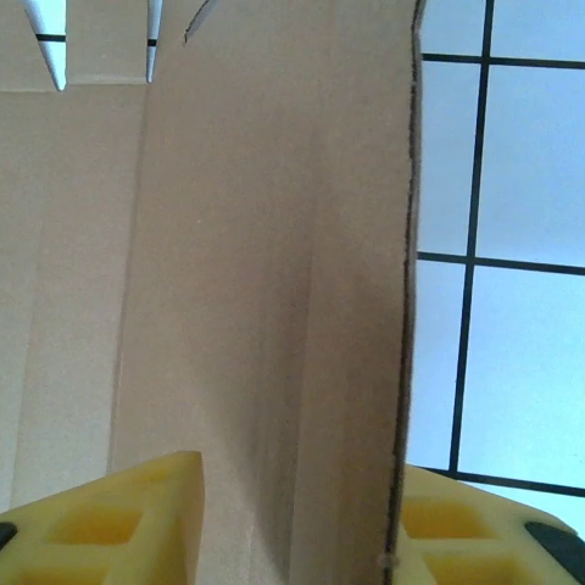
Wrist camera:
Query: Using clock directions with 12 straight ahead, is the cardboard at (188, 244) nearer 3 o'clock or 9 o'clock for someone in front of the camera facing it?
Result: 3 o'clock
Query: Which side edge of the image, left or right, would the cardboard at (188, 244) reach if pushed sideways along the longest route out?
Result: right
